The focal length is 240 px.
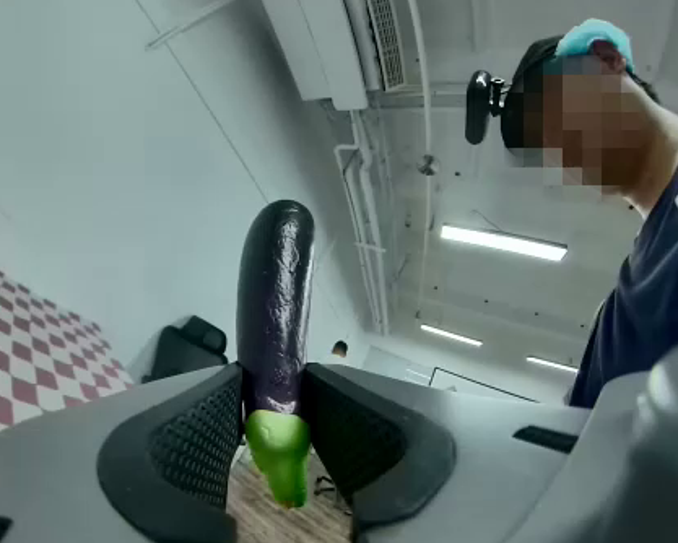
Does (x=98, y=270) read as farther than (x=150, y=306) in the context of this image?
No

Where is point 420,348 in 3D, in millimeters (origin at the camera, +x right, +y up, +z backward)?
(2026, -1892, -6117)

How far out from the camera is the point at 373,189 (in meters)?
2.332

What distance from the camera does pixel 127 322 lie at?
102.6 centimetres

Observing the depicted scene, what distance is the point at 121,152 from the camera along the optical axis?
0.768 metres

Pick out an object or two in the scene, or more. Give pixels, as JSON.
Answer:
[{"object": "eggplant", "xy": [277, 286]}]

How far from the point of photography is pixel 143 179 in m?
0.922

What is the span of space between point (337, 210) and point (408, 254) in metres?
1.968

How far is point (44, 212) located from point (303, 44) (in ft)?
5.921

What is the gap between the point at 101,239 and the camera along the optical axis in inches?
31.59

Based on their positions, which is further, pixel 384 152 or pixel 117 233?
pixel 384 152

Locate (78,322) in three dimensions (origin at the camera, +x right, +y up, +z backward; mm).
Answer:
(-1142, -282, -716)

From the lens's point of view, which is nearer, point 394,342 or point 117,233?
point 117,233

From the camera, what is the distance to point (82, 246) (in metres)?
0.721

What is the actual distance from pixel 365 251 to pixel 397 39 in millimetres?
2251

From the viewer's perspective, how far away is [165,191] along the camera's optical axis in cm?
105.1

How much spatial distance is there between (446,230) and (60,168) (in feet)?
9.478

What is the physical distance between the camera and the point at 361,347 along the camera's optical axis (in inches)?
222.07
